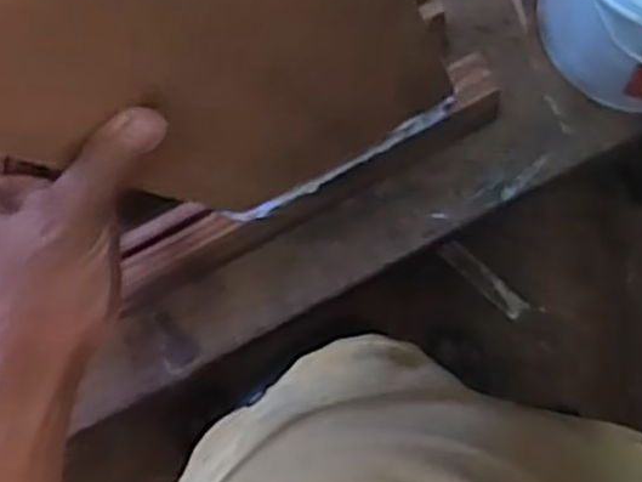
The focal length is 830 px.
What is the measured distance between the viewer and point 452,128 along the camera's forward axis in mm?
657

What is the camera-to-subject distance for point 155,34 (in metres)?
0.309

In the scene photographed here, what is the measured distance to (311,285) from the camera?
68.8 centimetres

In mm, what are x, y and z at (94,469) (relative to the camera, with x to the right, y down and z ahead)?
(-326, 333, 1311)

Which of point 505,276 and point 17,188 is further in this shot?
point 505,276

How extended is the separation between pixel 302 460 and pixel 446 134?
0.366 m

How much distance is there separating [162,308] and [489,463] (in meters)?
0.433

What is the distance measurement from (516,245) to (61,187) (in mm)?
1072

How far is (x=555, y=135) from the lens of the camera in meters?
0.675

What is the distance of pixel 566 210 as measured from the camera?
132.1cm

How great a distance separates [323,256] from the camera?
2.283 feet

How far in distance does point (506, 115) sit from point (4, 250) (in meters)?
0.438

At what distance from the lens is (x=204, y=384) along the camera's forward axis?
131.1cm

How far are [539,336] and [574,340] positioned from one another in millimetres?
59

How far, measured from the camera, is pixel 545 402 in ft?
4.534

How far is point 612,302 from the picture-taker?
52.17 inches

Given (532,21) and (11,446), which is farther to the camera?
(532,21)

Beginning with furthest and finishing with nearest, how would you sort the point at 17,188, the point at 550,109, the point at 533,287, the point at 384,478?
the point at 533,287 > the point at 550,109 > the point at 17,188 > the point at 384,478

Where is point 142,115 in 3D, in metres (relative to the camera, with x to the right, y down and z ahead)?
(-0.070, -0.051, 0.347)

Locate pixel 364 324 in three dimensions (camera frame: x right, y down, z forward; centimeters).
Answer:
(7.5, 13.7, 138.0)

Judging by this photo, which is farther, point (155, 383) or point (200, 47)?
point (155, 383)

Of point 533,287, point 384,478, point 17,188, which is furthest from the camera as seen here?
point 533,287

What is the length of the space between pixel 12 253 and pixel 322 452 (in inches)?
5.99
